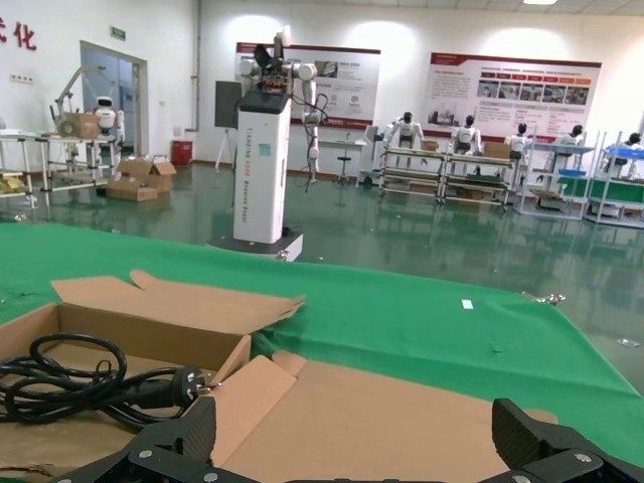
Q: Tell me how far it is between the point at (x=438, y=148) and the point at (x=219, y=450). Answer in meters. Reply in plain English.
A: distance from the point at (x=438, y=148) to the point at (x=219, y=450) is roughly 6.29 m
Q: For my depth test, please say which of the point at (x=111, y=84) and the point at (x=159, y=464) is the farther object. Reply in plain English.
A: Ranking the point at (x=111, y=84) and the point at (x=159, y=464) by depth, the farther comes out as the point at (x=111, y=84).
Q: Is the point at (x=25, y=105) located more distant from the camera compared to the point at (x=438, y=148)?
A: No.
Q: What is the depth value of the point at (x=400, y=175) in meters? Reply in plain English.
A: The point at (x=400, y=175) is at a depth of 6.03 m.
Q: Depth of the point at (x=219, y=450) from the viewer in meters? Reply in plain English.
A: The depth at the point at (x=219, y=450) is 0.31 m.
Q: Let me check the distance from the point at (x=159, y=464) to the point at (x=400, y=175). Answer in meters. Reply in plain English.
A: A straight line from the point at (x=159, y=464) to the point at (x=400, y=175) would be 6.16 m long.
